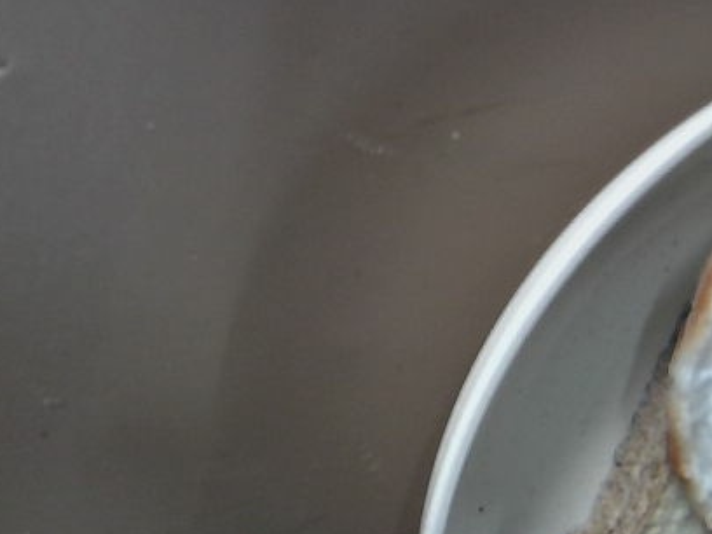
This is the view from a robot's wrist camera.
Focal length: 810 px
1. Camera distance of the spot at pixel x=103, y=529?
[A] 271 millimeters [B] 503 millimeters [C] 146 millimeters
C
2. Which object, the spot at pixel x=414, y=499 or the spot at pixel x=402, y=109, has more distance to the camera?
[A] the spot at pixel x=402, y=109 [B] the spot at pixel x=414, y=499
B
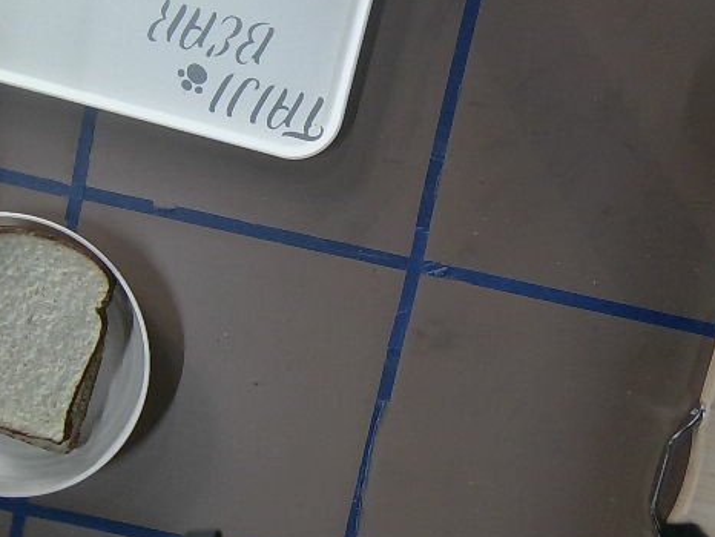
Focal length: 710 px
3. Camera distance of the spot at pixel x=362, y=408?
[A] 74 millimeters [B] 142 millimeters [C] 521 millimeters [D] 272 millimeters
C
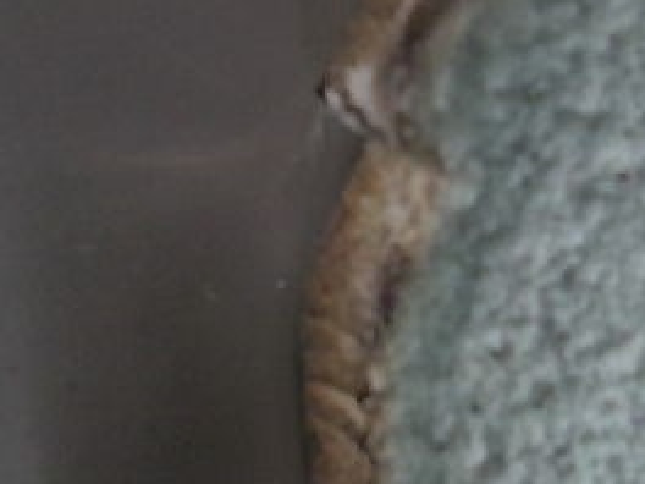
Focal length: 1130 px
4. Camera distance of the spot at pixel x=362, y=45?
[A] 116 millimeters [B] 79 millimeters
A
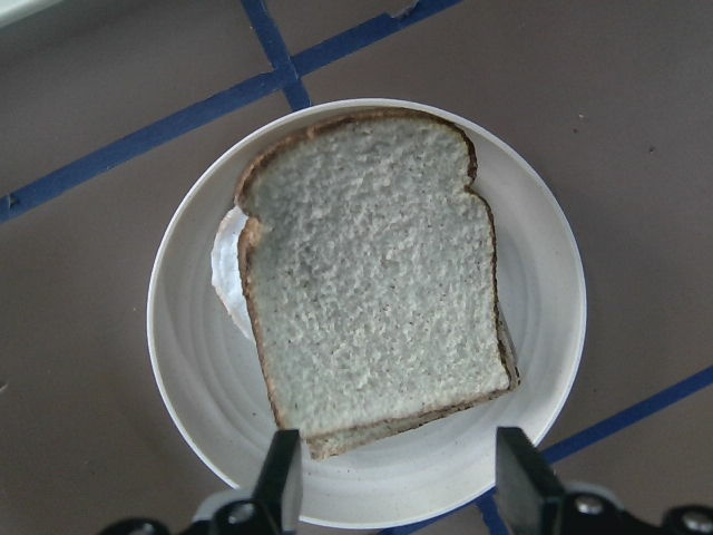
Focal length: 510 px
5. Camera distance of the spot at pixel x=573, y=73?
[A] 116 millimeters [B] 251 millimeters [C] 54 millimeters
B
